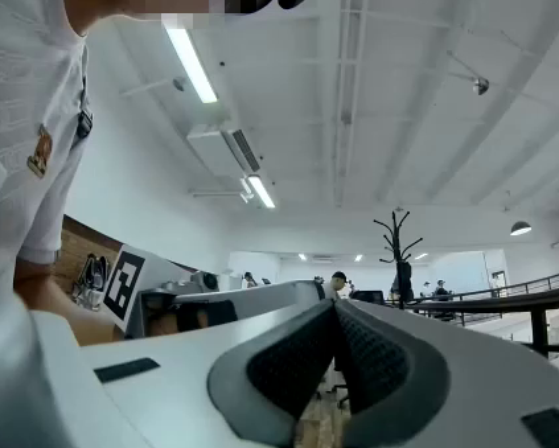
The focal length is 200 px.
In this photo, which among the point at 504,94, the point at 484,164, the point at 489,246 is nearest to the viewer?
the point at 504,94

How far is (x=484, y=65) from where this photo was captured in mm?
1347

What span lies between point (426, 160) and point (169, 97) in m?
5.112

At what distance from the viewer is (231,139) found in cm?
270.3

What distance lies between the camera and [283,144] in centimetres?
367.9

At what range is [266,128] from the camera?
3356mm

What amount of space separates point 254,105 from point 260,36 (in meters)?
1.076

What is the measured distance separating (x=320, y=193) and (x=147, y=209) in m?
3.852

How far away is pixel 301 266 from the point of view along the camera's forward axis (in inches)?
243.98

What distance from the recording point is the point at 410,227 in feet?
15.844

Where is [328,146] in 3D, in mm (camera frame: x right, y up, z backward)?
(846, 1411, -3358)

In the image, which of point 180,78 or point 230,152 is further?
point 230,152

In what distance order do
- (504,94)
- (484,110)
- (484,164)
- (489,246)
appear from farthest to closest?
(489,246) → (484,164) → (484,110) → (504,94)

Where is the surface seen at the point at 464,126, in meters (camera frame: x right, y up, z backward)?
(3.378, 1.804, -2.423)

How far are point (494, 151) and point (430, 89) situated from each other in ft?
8.388

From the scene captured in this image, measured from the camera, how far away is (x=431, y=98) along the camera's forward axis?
2.064 m

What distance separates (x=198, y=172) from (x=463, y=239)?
7328mm

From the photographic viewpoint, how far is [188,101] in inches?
110.68

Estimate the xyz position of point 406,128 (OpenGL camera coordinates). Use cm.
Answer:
(224.4, 172.8, -287.3)

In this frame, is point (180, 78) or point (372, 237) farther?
point (372, 237)

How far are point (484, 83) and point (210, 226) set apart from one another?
600.2cm

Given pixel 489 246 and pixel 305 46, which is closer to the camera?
pixel 305 46

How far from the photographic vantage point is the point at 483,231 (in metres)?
4.134
